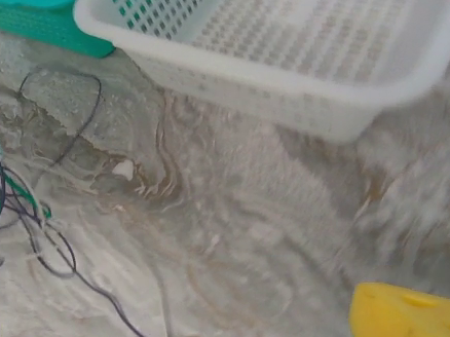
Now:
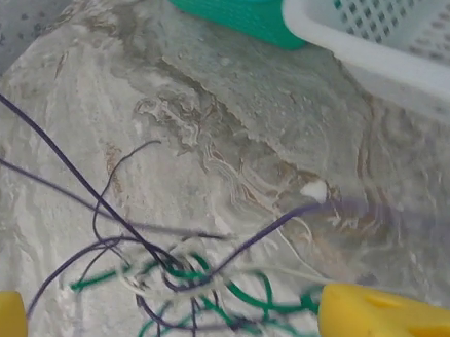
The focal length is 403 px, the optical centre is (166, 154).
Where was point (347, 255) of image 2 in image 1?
[151, 215]
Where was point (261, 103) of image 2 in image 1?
[77, 104]
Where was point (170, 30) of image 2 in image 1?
out of view
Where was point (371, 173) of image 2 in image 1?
[166, 147]
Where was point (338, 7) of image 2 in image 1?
[123, 14]
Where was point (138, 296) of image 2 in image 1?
out of view
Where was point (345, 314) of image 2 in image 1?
on the gripper
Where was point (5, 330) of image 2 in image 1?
on the gripper
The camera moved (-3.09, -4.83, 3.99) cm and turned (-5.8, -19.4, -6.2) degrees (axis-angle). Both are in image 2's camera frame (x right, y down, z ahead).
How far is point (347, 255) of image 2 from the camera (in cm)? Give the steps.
Same point in image 1: (151, 215)
Lens distortion: small
With the camera's turn undone = (151, 215) rotated by (5.8, 19.4, 6.2) degrees = (286, 181)
Disparity in y = 181 - 255 = -74 px
Pixels from centre = 181 - 154 = 27 px
Depth = (focal length * move down - pixels from centre * move ahead) / disparity = (403 * (-4.83) - 27 * 3.99) / (-74) = (-1946.49 - 107.73) / (-74) = -2054.22 / (-74) = 27.8 cm
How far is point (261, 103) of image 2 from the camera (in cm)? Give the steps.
Same point in image 1: (77, 104)
Lens distortion: small
With the camera's turn undone = (77, 104) rotated by (5.8, 19.4, 6.2) degrees = (223, 61)
Disparity in y = 61 - 103 = -42 px
Pixels from centre = 61 - 154 = -93 px
Depth = (focal length * move down - pixels from centre * move ahead) / disparity = (403 * (-4.83) - (-93) * 3.99) / (-42) = (-1946.49 - (-371.07)) / (-42) = -1575.42 / (-42) = 37.5 cm
